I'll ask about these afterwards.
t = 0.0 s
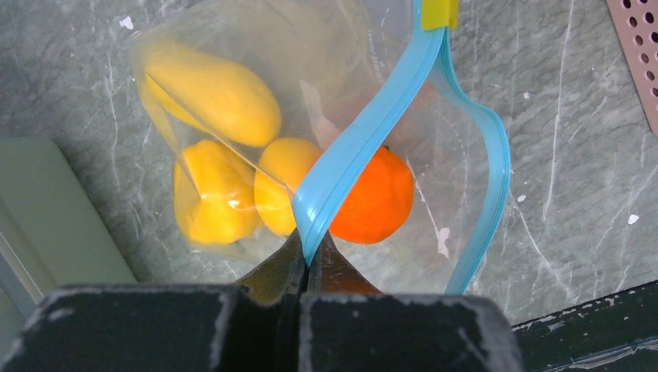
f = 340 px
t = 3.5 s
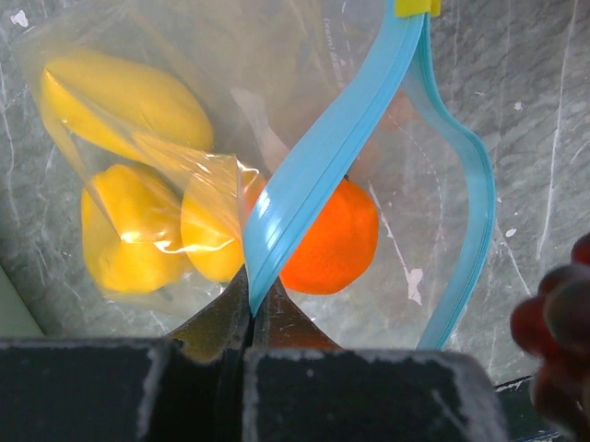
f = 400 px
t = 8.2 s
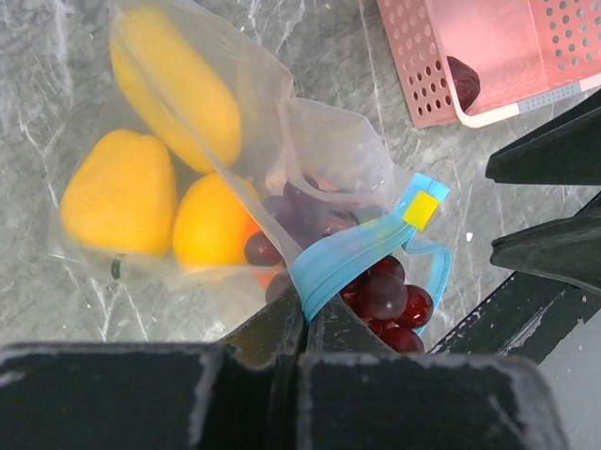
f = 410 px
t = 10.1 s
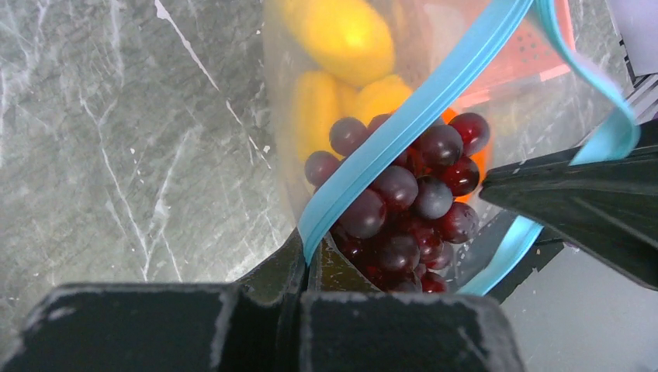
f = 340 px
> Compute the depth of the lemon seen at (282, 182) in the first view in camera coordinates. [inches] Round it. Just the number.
10
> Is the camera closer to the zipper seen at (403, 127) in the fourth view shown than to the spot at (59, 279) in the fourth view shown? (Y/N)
Y.
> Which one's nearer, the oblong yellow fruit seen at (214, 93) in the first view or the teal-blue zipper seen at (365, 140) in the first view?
teal-blue zipper
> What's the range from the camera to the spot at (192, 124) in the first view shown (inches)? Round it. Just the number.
11
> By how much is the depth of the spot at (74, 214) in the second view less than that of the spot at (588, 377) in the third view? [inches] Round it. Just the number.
7
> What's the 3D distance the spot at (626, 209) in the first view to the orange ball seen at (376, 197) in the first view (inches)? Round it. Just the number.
11
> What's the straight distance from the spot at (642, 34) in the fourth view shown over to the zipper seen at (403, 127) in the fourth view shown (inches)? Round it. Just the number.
29
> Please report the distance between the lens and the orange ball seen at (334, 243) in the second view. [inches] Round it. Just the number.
8
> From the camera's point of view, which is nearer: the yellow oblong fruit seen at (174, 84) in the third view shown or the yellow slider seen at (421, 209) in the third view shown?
yellow slider
